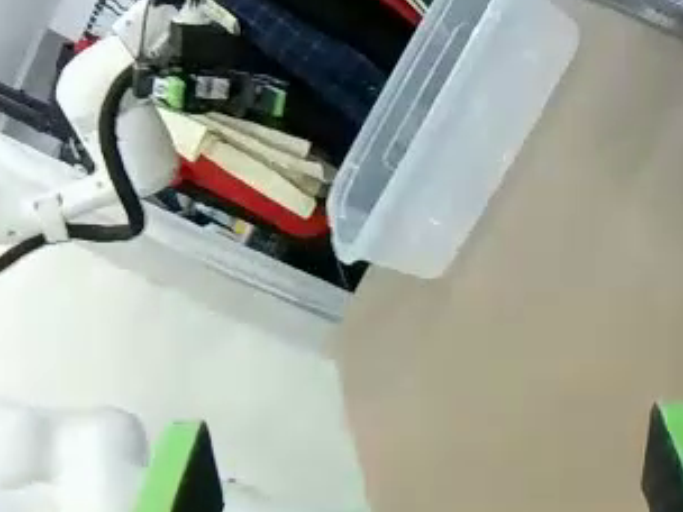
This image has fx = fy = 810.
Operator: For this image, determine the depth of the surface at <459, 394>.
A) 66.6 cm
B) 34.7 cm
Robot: A
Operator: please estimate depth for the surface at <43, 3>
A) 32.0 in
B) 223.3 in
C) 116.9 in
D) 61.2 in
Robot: B
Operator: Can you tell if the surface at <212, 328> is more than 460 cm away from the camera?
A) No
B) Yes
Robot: A
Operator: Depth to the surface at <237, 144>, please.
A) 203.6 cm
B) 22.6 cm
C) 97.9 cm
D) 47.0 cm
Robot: A
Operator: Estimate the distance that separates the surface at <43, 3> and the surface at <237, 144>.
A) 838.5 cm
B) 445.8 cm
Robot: B
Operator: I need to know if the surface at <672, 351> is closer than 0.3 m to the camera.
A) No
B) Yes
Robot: A
